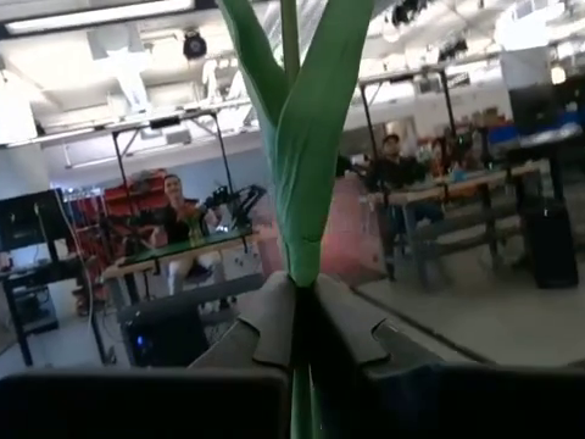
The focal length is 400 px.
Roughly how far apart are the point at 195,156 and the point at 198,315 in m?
2.277

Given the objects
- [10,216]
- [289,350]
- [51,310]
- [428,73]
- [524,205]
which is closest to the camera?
[289,350]

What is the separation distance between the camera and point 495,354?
2.318m

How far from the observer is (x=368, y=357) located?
63 millimetres

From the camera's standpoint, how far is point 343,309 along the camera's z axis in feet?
0.265

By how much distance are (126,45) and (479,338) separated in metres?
3.846

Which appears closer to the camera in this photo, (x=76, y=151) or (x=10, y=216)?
(x=10, y=216)

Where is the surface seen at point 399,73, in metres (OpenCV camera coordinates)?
(1.229, -1.696, 4.698)

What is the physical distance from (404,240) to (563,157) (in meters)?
1.759

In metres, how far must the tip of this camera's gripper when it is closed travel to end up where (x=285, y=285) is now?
0.019

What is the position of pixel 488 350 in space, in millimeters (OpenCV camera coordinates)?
(1141, 769, 2380)

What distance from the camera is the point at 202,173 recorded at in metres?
4.463

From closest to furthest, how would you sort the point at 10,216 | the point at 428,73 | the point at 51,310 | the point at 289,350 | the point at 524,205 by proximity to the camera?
the point at 289,350 < the point at 10,216 < the point at 524,205 < the point at 51,310 < the point at 428,73

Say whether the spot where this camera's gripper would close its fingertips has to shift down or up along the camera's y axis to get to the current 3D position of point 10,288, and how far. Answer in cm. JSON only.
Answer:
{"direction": "down", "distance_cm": 45.2}

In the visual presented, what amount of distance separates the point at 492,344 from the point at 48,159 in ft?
15.395

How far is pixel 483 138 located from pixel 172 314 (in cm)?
356.8

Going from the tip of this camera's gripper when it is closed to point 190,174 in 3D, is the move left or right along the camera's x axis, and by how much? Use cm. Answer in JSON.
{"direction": "left", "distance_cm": 116.8}

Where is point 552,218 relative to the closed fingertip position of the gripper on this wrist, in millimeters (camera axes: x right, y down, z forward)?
(1906, -24, 2918)

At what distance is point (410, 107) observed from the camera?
4.723 m

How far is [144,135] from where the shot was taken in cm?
434.9

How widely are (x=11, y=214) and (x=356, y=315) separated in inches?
115.05

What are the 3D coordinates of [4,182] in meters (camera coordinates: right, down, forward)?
(-3.268, -0.423, 4.220)

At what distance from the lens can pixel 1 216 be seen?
2369 mm

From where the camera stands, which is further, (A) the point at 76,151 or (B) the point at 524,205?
(A) the point at 76,151

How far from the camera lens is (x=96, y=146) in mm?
4488

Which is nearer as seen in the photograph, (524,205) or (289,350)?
(289,350)

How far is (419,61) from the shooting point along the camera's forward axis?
15.834ft
